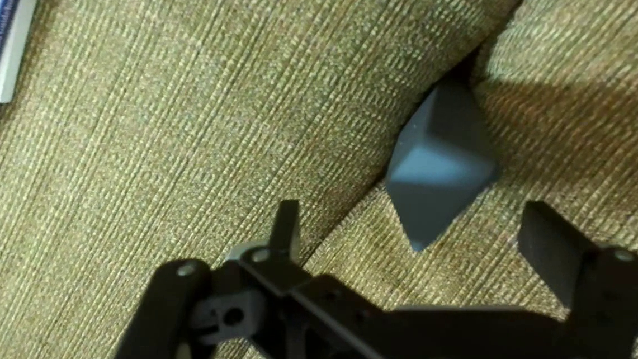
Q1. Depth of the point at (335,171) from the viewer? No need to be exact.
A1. Around 22 cm.

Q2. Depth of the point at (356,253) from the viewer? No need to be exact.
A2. Around 23 cm.

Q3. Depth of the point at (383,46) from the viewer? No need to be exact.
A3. Around 19 cm.

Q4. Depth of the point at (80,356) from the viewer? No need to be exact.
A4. Around 29 cm.

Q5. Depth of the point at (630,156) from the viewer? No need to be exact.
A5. Around 17 cm.

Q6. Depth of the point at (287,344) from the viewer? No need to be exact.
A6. Around 10 cm.

